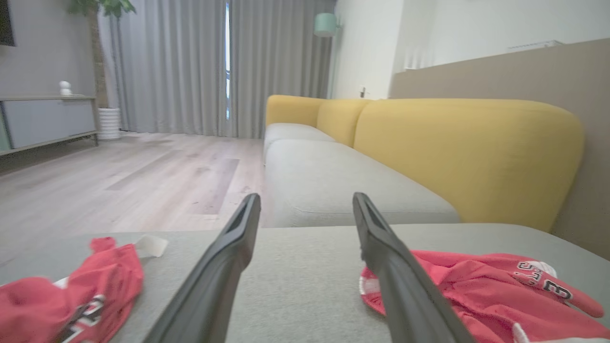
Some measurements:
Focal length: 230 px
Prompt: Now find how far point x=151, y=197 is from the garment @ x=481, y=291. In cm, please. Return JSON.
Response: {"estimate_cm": 155.9}

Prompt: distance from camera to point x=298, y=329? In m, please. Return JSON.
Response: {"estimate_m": 0.231}

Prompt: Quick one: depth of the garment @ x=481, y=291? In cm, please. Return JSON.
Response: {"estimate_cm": 25.0}

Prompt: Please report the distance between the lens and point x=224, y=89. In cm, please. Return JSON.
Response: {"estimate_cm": 335.6}

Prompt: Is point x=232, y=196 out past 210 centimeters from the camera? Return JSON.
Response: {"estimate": false}

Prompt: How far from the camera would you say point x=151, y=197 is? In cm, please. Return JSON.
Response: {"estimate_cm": 135.5}

